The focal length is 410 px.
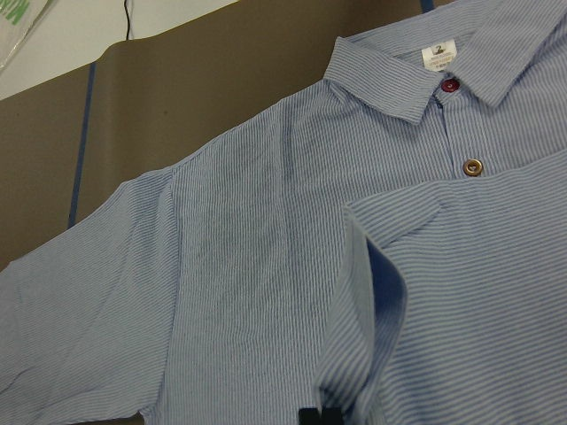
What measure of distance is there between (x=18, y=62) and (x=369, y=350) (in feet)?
3.06

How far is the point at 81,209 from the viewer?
451mm

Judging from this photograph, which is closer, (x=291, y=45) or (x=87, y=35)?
(x=291, y=45)

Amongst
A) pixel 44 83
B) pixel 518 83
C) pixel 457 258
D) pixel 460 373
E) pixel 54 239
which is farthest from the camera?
pixel 44 83

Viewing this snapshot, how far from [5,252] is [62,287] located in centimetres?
11.8

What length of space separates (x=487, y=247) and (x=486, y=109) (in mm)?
106

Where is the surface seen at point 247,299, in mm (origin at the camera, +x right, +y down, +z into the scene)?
(-30, 73, 336)

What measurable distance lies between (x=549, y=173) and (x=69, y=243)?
0.44 meters

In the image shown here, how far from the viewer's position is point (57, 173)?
19.17 inches

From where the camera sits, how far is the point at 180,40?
472mm

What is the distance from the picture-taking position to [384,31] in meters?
0.36

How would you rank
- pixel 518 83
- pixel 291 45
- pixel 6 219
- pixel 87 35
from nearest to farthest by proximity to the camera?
pixel 518 83
pixel 291 45
pixel 6 219
pixel 87 35

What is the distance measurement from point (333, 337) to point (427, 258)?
0.396 feet

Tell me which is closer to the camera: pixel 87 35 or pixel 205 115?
pixel 205 115

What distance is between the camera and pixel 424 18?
0.35m

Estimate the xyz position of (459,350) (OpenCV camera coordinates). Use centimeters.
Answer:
(10.5, 8.4, 24.7)

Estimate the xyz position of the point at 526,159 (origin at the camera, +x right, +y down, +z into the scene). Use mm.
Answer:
(166, -35, 281)

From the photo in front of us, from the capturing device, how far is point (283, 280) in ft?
1.07

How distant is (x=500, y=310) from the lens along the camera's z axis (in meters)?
0.26

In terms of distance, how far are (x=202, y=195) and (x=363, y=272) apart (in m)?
0.24

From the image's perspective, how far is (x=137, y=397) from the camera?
13.63 inches

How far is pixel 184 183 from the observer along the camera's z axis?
40.1 cm

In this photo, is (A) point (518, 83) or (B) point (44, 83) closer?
(A) point (518, 83)
